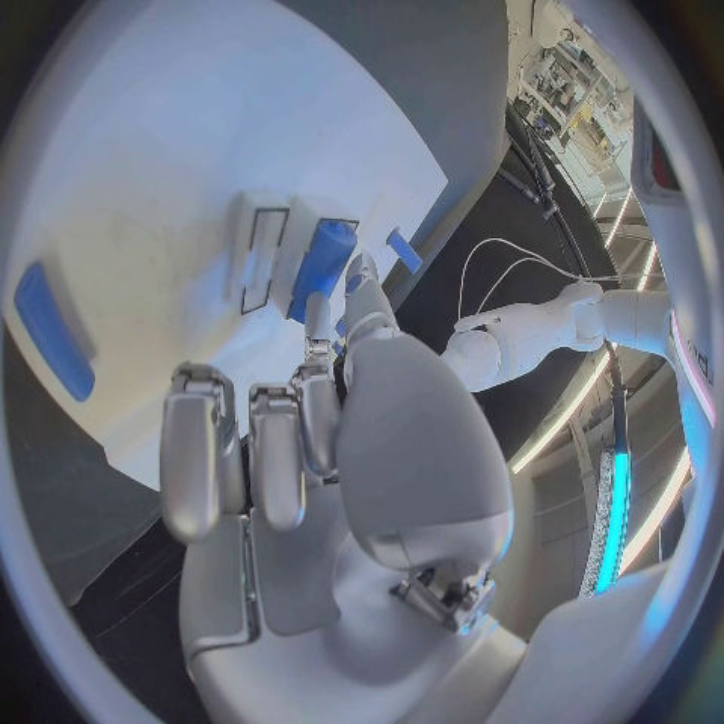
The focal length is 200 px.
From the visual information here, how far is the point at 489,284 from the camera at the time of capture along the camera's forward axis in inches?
22.72

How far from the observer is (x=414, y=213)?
0.23 meters

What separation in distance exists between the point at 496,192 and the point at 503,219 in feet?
0.24

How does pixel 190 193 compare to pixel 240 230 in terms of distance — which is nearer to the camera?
pixel 190 193

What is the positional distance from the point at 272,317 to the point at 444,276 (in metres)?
0.65

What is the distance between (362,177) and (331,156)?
0.04 meters

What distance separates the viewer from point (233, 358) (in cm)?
14.9

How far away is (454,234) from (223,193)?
70.3cm

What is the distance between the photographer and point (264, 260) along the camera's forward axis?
0.10 metres

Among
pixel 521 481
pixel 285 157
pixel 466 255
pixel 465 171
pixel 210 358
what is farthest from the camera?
pixel 521 481

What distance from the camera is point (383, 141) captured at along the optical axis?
0.345 feet

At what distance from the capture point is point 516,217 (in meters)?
0.47

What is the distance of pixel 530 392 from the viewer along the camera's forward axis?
30.91 inches

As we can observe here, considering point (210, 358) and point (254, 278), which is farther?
point (210, 358)

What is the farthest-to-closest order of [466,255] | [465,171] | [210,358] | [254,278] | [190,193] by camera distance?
1. [466,255]
2. [465,171]
3. [210,358]
4. [254,278]
5. [190,193]

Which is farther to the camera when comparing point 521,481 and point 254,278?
point 521,481

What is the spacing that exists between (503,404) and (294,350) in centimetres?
100.8

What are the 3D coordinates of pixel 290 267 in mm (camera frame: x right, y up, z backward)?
(-38, 44, -112)

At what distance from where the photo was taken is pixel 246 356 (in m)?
0.17

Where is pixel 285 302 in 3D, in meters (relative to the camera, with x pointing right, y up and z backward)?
(-0.046, 0.031, -0.129)

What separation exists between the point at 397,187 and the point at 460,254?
1.830ft

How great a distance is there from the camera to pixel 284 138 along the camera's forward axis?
0.07 metres

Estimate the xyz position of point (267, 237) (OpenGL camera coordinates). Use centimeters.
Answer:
(-4.2, 4.8, -8.7)
